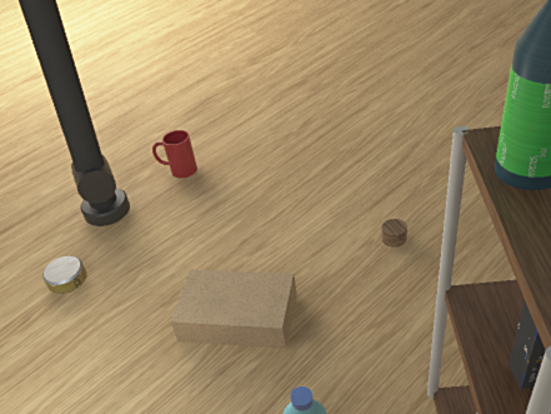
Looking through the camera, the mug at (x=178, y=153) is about 4.8 feet away.
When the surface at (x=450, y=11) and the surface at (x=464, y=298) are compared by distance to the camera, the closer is the surface at (x=464, y=298).
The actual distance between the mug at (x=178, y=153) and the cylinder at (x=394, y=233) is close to 1.9 feet.
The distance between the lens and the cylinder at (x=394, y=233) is 4.0 feet.
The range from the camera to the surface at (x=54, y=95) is 4.0 feet.
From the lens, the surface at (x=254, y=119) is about 5.5 feet away.
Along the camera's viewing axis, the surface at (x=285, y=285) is 3.6 feet out.
